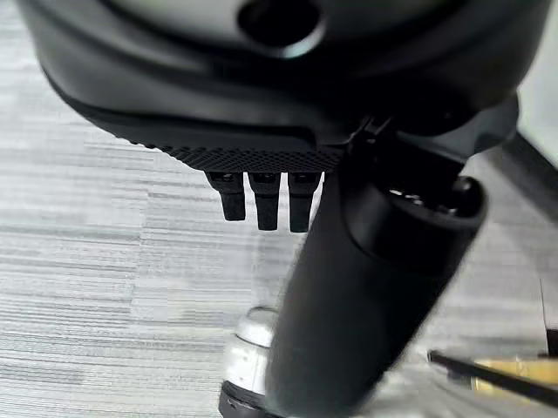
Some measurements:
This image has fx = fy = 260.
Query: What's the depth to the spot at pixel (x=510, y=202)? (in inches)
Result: 23.2
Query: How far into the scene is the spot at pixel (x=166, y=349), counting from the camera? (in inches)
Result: 19.6
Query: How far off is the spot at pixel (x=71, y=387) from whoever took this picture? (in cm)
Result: 47.9
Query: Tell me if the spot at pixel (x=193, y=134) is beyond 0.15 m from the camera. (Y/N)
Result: N.
